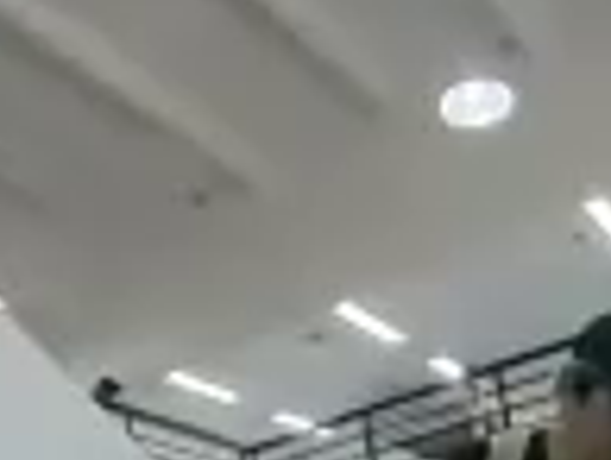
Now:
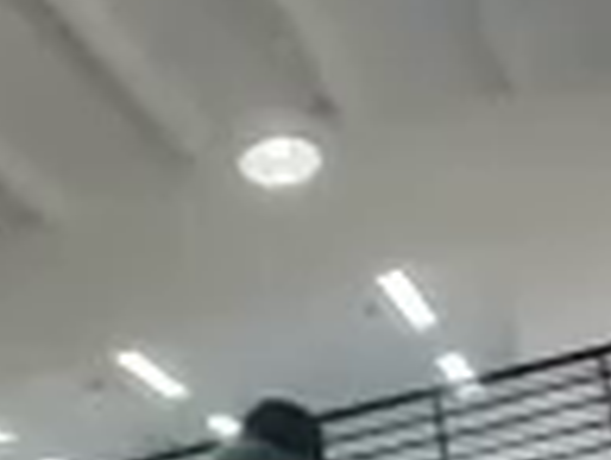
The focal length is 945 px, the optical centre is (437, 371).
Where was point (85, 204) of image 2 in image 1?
[289, 168]
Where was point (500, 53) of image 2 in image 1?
out of view
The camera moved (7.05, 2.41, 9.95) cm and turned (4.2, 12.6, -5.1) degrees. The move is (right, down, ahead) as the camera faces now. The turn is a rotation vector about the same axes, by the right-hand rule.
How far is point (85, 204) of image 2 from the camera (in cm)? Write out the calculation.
In image 1: (289, 168)
Lens distortion: too large to triangulate
Depth ≈ 835.5 cm
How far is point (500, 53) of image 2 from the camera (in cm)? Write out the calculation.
In image 1: out of view, so can't triangulate
Depth ≈ 717.1 cm
